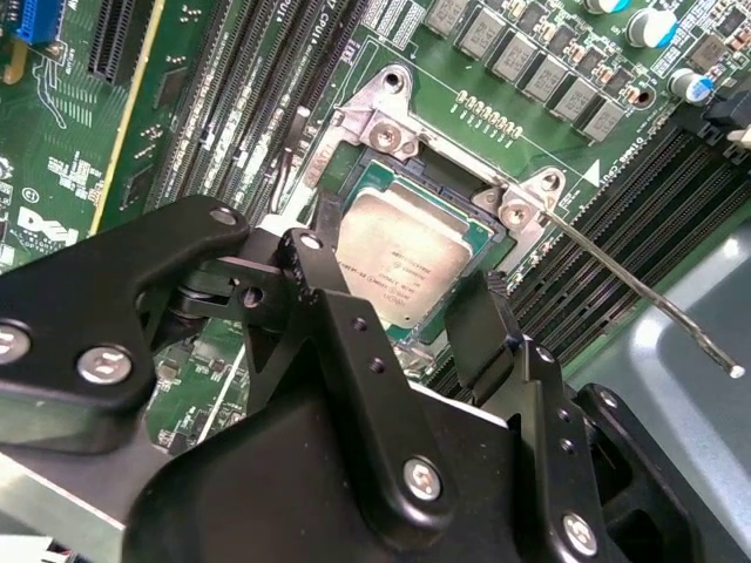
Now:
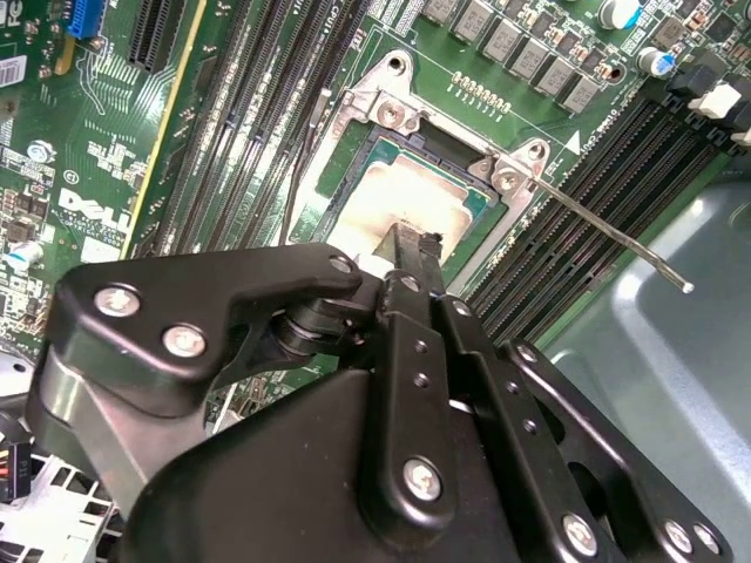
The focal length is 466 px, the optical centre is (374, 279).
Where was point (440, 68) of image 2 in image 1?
[443, 86]
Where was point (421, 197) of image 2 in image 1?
[419, 230]
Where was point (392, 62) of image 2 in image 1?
[389, 78]
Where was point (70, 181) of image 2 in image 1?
[30, 199]
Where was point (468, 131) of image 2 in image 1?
[473, 158]
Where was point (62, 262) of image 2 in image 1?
hidden
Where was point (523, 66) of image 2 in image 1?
[538, 86]
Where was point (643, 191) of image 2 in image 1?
[670, 229]
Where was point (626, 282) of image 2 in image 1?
[644, 327]
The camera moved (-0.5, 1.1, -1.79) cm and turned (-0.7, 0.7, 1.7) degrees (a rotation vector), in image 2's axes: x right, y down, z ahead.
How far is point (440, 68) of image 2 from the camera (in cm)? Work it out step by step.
Match in image 1: (443, 86)
Lens distortion: small
Without the rotation = (443, 86) rotated by (0.7, -0.7, -1.7) degrees = (432, 78)
Disparity in y = 78 - 68 = 10 px
Pixels from centre = 78 - 279 = -201 px
Depth = (focal length * move down - pixels from centre * move ahead) / disparity = (466 * 1.1 - (-201) * (-1.79)) / 10 = (512.6 - 359.79) / 10 = 152.81 / 10 = 15.3 cm
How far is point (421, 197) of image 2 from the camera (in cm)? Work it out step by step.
Match in image 1: (419, 230)
Lens distortion: small
Without the rotation = (419, 230) rotated by (0.7, -0.7, -1.7) degrees = (412, 223)
Disparity in y = 223 - 197 = 26 px
Pixels from centre = 223 - 279 = -56 px
Depth = (focal length * move down - pixels from centre * move ahead) / disparity = (466 * 1.1 - (-56) * (-1.79)) / 26 = (512.6 - 100.24) / 26 = 412.36 / 26 = 15.9 cm
